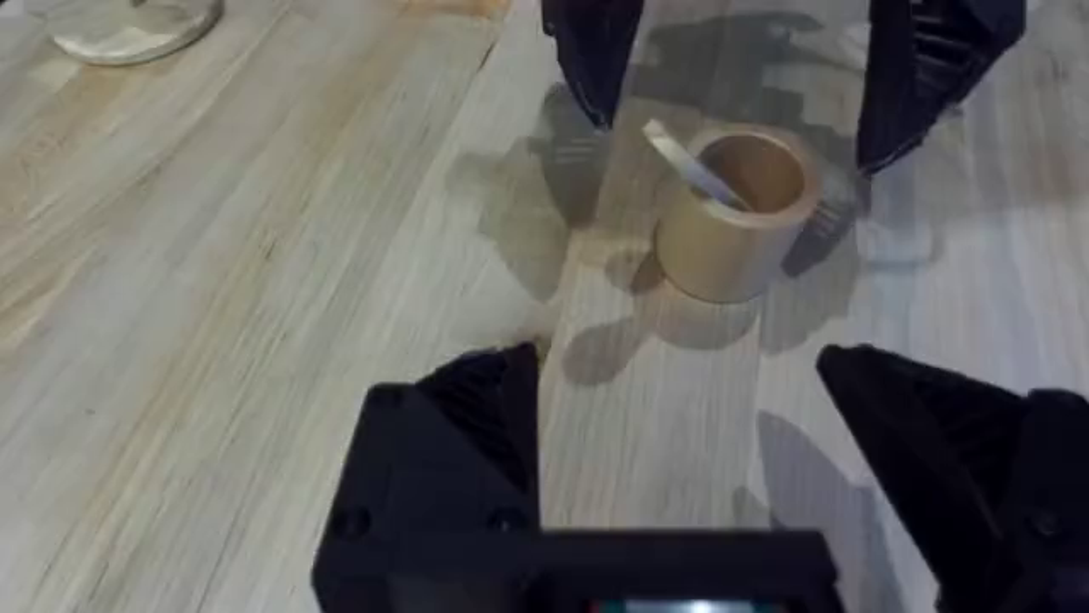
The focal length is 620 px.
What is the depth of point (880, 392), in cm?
17.4
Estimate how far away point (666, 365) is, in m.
0.275
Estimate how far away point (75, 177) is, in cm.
32.8
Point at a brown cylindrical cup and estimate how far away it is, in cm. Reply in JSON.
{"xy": [724, 244], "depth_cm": 25.7}
